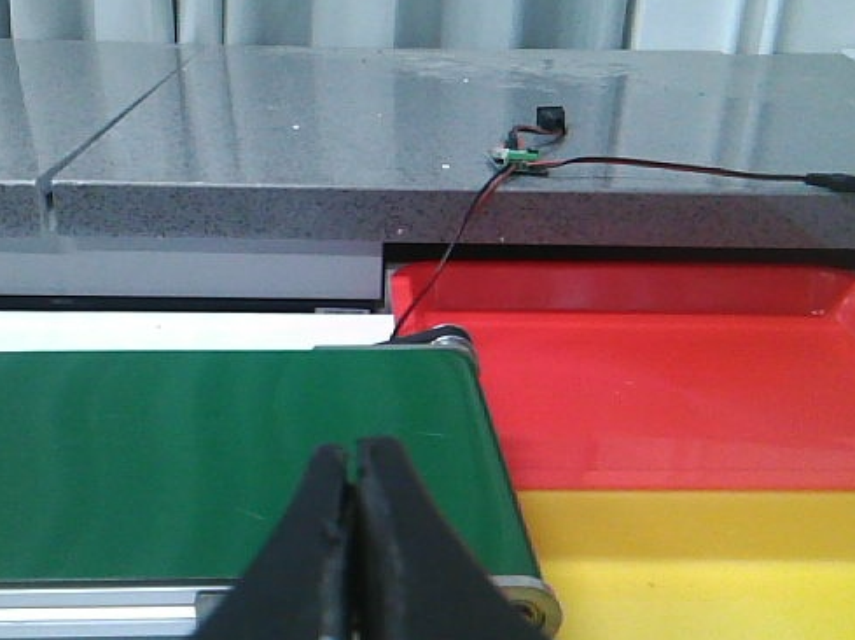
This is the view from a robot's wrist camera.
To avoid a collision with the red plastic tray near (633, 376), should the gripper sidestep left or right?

left

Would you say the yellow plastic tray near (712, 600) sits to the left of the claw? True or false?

False

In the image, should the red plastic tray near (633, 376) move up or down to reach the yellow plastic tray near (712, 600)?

down

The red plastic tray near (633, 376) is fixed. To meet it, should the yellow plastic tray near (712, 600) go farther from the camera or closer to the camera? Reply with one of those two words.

farther

